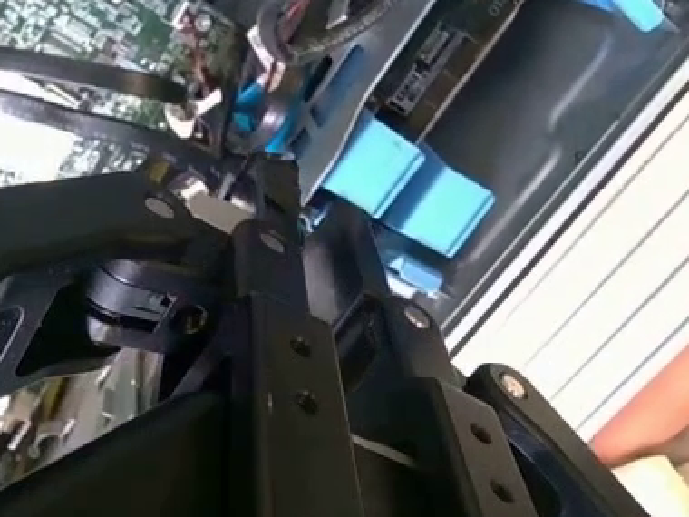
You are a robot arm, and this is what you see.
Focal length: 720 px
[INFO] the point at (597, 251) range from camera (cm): 45.8
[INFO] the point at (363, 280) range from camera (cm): 12.9
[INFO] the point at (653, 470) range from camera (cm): 67.4
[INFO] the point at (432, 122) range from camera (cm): 22.8
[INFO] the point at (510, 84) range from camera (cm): 28.9
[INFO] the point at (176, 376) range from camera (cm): 10.9
